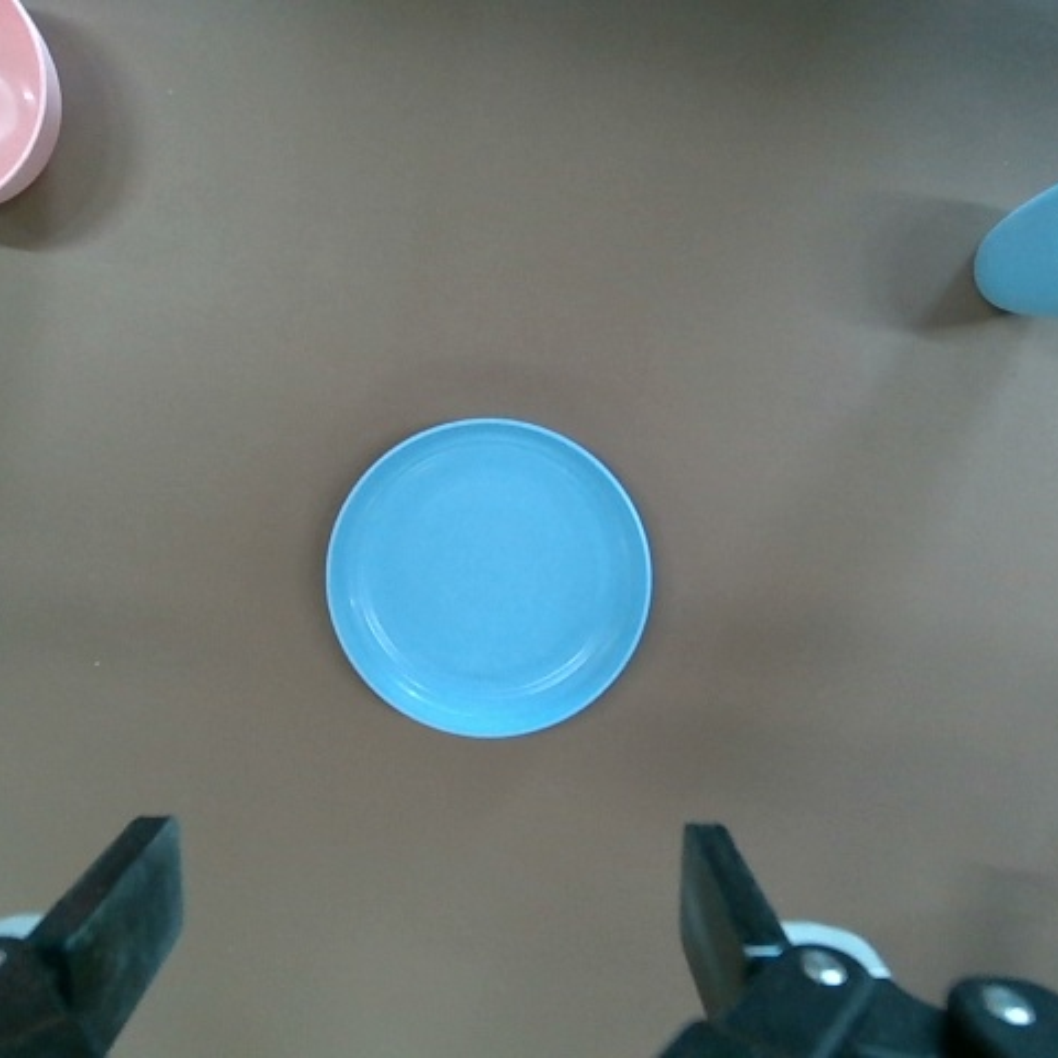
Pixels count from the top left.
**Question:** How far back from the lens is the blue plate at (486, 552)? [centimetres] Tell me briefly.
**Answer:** The blue plate at (486, 552) lies at roughly 53.8 cm from the camera.

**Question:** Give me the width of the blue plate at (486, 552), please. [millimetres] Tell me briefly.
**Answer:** The physical width of the blue plate at (486, 552) comes out to 201 mm.

